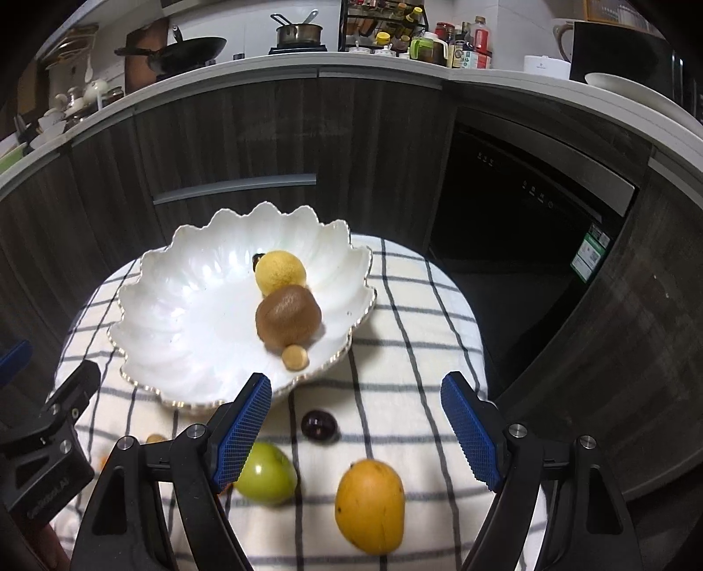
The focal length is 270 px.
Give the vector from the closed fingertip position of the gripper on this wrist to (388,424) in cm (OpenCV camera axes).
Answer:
(2.8, 7.0, 9.0)

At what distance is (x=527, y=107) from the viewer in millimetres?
347

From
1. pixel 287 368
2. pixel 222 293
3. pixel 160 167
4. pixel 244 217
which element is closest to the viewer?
pixel 287 368

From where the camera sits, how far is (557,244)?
0.367 m

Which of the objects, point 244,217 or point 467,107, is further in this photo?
point 467,107

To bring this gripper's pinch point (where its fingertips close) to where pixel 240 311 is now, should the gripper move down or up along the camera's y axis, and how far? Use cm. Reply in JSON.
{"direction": "up", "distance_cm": 2.7}

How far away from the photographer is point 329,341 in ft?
0.836

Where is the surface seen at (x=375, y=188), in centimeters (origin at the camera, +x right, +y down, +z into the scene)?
(6.2, -36.9, 81.9)

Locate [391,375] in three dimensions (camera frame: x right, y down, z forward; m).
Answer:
(0.035, 0.070, 0.256)

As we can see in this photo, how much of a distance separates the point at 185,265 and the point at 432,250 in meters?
0.817

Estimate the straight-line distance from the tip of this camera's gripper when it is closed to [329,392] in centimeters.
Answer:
12.2

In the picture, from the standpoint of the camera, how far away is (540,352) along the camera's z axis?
0.432 m

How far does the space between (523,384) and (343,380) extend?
1.443ft

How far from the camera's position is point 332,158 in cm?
73.0

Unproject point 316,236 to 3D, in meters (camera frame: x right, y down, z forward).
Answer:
(-0.050, -0.083, 0.332)

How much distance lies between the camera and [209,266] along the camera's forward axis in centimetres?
32.6

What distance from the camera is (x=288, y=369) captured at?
0.239m

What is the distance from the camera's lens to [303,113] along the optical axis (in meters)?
0.617

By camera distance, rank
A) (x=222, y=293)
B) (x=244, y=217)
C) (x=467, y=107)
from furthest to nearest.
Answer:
(x=467, y=107)
(x=244, y=217)
(x=222, y=293)

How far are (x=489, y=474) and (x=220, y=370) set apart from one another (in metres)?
0.247

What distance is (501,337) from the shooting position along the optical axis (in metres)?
0.567

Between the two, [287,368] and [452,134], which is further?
[452,134]

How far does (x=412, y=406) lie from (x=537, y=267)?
0.389 metres

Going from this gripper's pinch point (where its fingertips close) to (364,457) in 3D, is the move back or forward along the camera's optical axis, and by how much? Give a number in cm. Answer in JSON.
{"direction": "forward", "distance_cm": 6.9}

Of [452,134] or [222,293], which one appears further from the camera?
[452,134]

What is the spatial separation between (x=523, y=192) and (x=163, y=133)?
97.9 centimetres

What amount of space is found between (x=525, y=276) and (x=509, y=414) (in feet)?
1.023
